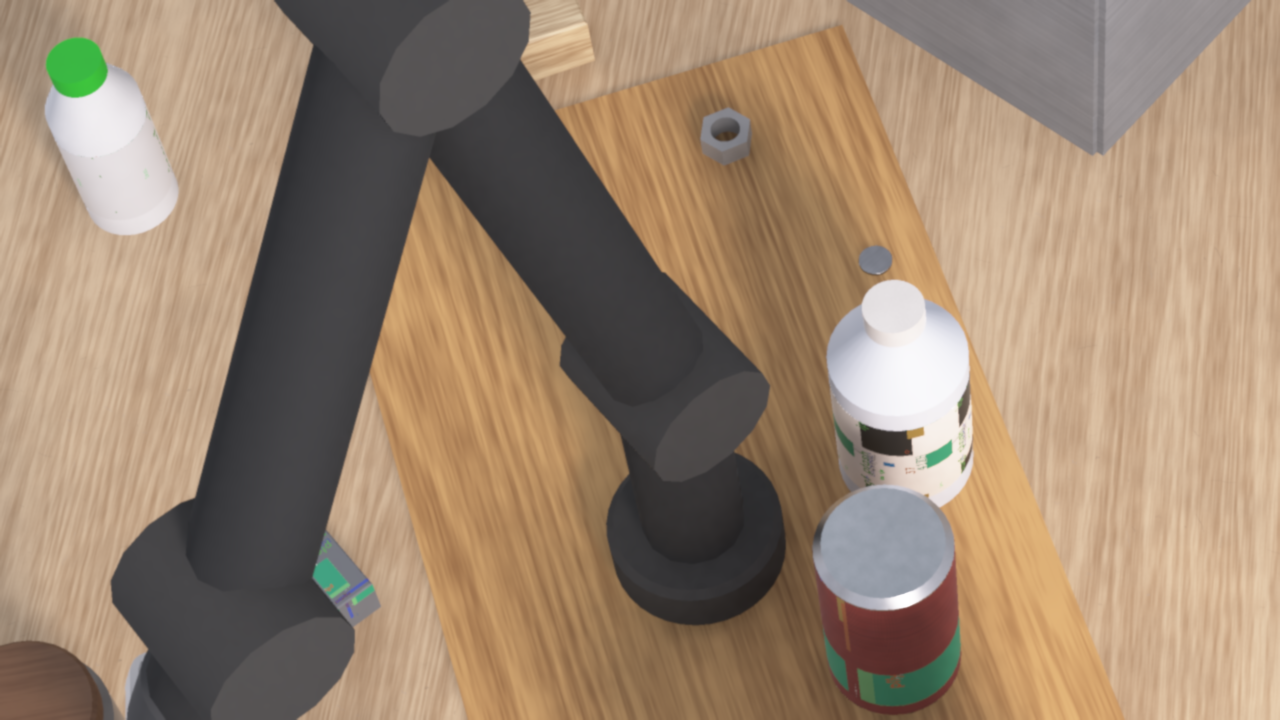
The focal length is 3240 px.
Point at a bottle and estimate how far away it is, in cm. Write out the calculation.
Location: (108, 140)
Edges: (62, 154), (150, 116)
Span in the image = √((150 − 62)² + (154 − 116)²) = 96 px
Actual span ≈ 5.1 cm
Distance from the camera = focal length × actual span / span in the image = 3240 × 5.1 / 96 = 172.1 cm
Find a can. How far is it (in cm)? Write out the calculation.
Location: (888, 599)
Edges: (820, 605), (957, 594)
Span in the image = √((957 − 820)² + (605 − 594)²) = 137 px
Actual span ≈ 6.4 cm
Distance from the camera = focal length × actual span / span in the image = 3240 × 6.4 / 137 = 151.4 cm
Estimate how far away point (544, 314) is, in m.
1.74
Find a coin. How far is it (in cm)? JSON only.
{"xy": [875, 260], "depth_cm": 172.7}
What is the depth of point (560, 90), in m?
1.81
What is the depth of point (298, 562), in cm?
124.8
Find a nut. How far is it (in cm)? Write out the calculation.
Location: (722, 125)
Edges: (716, 112), (736, 160)
Span in the image = √((736 − 716)² + (160 − 112)²) = 52 px
Actual span ≈ 3.0 cm
Distance from the camera = focal length × actual span / span in the image = 3240 × 3.0 / 52 = 186.9 cm
